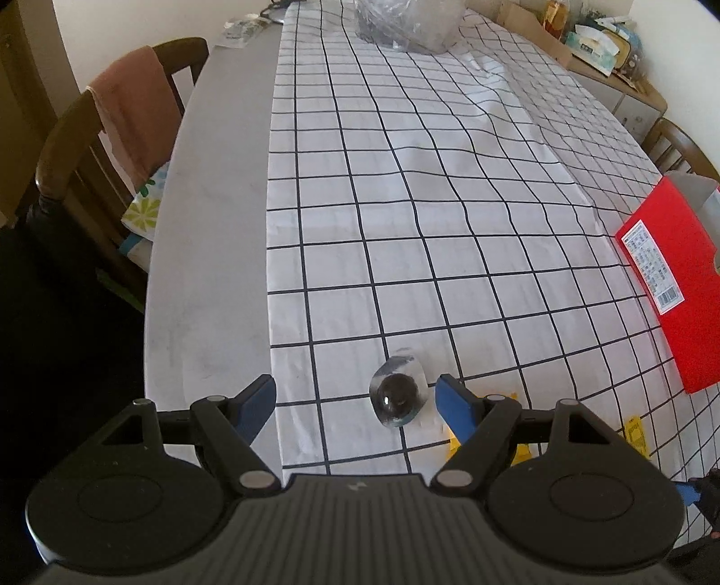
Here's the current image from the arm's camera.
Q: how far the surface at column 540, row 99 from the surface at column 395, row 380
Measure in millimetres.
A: Estimated: 554 millimetres.
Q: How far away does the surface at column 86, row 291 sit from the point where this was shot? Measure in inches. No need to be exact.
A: Around 16 inches.
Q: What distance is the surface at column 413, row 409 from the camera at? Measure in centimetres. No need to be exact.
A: Maybe 19 centimetres.
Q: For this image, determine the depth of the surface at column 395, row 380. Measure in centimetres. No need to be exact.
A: It's 20 centimetres away.
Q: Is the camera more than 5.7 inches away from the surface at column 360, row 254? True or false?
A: True
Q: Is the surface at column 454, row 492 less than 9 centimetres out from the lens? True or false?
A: True
